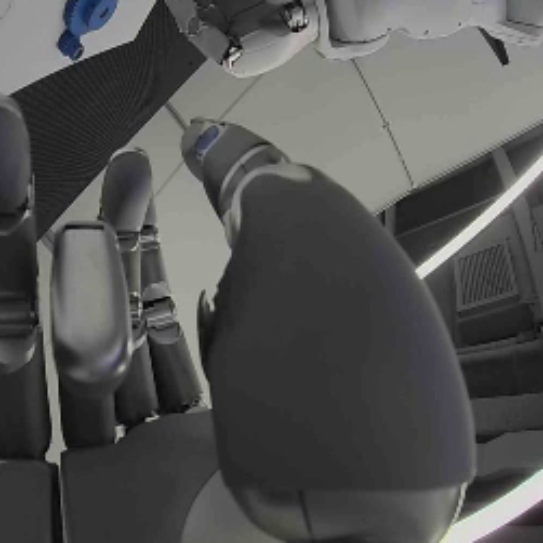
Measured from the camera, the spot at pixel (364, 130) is 1.37 m away.
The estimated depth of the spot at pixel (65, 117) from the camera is 0.36 m.
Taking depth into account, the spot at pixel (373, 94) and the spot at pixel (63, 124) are 1.40 m apart.
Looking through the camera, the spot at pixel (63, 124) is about 0.36 m away.
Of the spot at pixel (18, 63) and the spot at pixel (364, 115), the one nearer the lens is the spot at pixel (18, 63).
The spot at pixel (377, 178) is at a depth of 1.43 m.
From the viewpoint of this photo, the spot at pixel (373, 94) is 1.34 m away.
